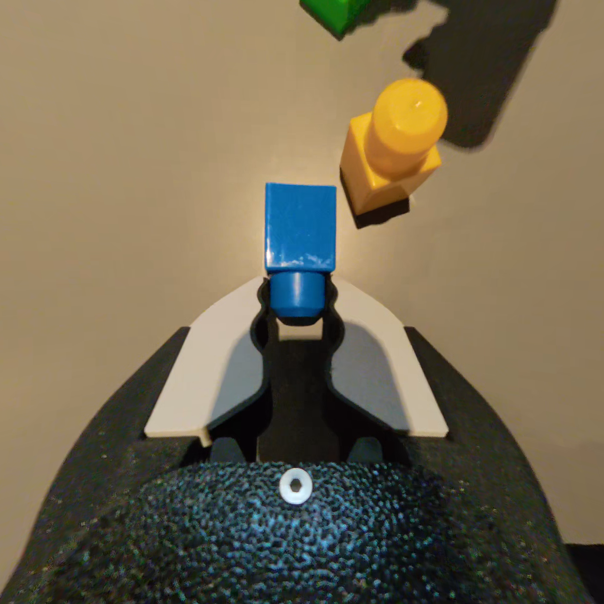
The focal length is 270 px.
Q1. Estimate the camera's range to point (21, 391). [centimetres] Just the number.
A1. 15.9

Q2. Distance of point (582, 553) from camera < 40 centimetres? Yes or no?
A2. Yes

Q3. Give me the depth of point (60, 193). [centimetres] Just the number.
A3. 15.7

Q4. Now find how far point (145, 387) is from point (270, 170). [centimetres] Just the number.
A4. 13.2

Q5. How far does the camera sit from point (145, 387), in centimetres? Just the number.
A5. 7.2

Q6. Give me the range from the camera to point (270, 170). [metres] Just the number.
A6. 0.155

